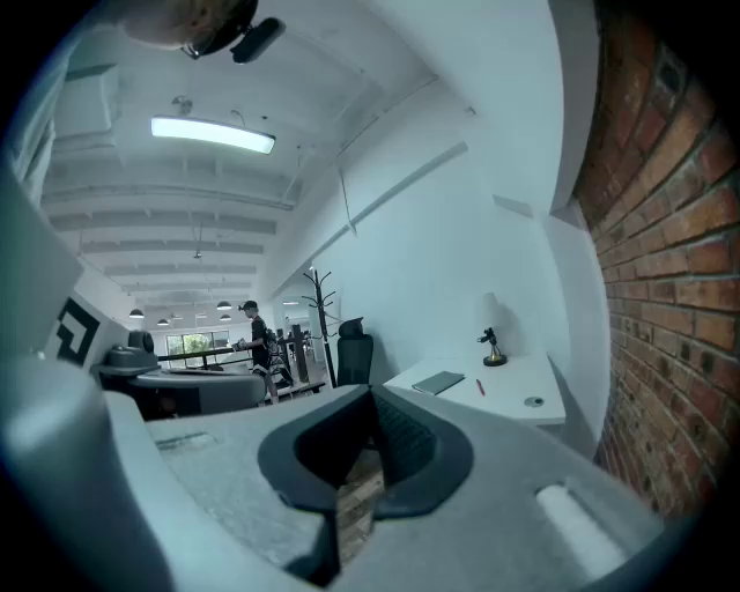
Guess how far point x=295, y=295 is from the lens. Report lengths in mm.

about 3628 millimeters

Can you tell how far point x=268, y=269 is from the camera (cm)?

about 434.8 centimeters

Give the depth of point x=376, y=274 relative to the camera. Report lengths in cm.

about 161.1 centimeters

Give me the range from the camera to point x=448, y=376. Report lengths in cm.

about 80.4 centimeters

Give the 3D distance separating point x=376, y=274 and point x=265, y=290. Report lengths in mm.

about 4334 millimeters

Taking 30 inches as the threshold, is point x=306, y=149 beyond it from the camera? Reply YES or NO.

YES

